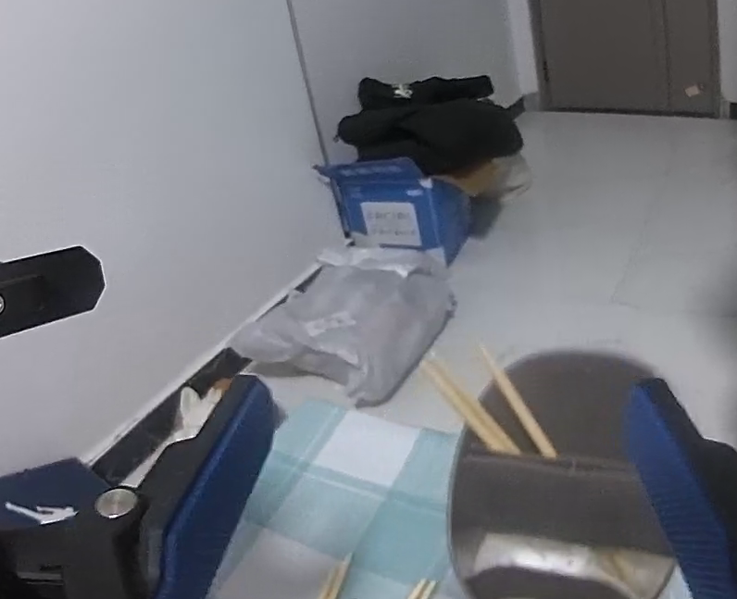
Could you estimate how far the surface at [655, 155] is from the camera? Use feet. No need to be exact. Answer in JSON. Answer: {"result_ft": 6}
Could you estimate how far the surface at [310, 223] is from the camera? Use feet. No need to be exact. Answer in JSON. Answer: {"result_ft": 5}
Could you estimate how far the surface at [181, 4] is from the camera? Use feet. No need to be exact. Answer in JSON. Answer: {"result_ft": 3}
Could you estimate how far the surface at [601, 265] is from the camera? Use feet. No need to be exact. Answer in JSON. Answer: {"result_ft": 4}
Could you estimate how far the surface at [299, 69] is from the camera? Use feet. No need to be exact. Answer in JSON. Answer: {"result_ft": 4}
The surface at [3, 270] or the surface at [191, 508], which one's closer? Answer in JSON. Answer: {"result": "surface at [191, 508]"}
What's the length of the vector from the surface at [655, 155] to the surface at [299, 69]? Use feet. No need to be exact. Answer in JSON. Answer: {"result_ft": 4}
